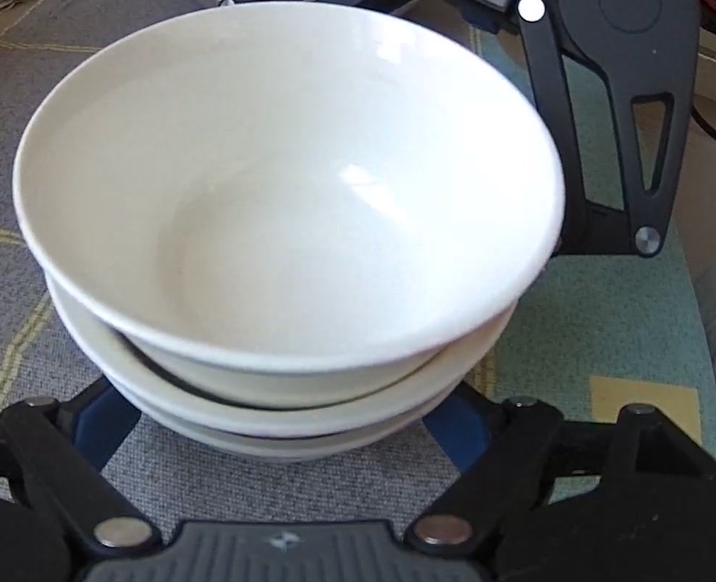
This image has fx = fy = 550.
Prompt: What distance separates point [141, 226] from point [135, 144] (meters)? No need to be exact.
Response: 0.02 m

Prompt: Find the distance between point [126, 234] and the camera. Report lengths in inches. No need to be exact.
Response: 5 in

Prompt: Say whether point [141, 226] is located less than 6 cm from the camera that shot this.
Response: no

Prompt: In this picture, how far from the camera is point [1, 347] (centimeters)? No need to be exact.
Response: 16 cm

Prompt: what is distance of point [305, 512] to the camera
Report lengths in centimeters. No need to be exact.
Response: 15 cm

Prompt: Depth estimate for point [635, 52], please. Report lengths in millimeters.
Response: 117 mm

